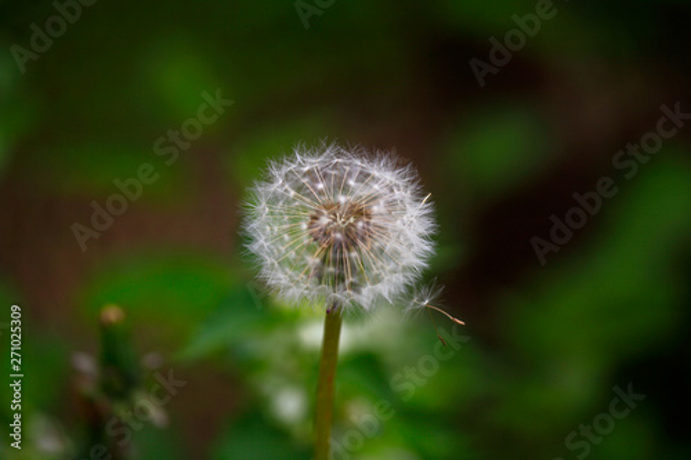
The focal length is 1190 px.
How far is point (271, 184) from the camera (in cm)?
29.7
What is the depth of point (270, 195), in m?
0.293
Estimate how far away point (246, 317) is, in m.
0.327
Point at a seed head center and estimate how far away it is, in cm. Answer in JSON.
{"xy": [340, 225], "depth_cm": 25.9}
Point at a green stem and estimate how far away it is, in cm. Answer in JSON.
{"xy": [326, 381], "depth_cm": 24.9}
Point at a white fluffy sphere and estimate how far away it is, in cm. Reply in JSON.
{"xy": [339, 227], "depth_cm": 25.9}
